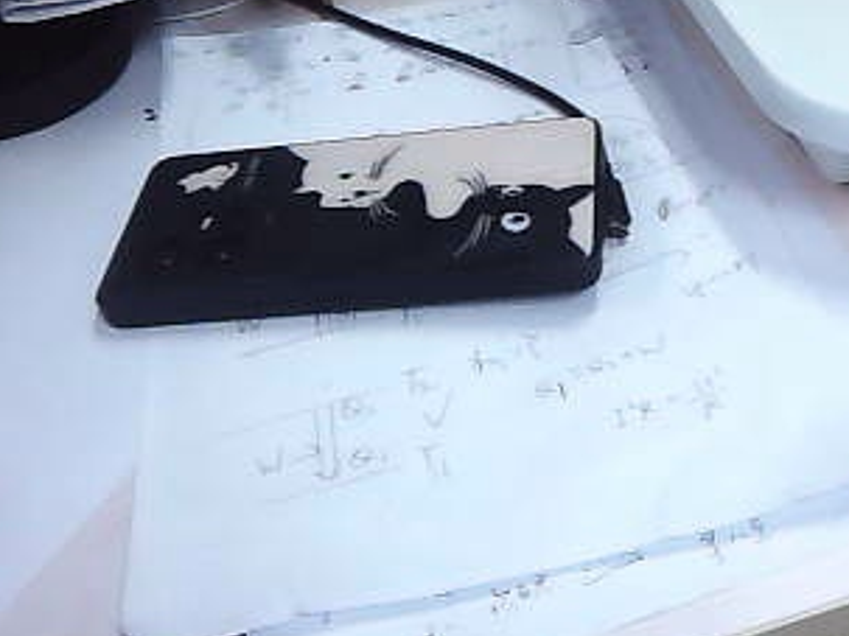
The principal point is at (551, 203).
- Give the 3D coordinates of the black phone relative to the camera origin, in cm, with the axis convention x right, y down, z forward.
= (-3.3, 0.4, 42.3)
